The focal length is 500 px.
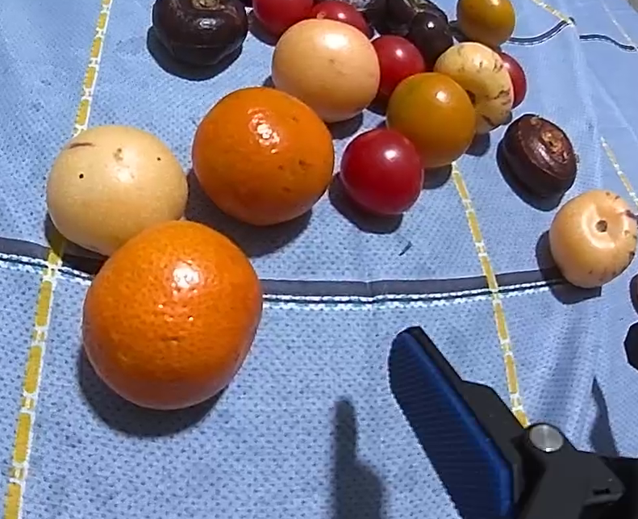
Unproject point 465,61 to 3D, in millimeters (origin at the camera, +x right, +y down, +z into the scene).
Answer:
(67, -80, 195)

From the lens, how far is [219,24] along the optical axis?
18.5 cm

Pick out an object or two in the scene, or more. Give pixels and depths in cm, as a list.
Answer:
- pale round fruit [118,188]: 12.6 cm

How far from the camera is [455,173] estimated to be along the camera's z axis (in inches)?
8.29

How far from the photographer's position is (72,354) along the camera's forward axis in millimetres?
128

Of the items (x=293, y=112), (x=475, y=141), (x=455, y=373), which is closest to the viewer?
(x=455, y=373)

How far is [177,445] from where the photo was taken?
12.6 centimetres

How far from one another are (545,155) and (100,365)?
19.9 centimetres

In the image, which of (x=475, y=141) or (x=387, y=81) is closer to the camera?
(x=387, y=81)

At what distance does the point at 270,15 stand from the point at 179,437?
7.07 inches

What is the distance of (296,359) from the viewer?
14.9cm

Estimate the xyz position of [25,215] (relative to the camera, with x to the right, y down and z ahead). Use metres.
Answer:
(-0.095, -0.013, 0.142)

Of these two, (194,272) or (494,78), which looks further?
(494,78)

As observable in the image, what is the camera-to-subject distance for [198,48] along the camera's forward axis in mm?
183

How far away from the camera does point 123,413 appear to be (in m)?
0.125

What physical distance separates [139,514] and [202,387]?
1.74 inches

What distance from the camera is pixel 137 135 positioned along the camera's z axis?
0.135 meters

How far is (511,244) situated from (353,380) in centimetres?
9.5
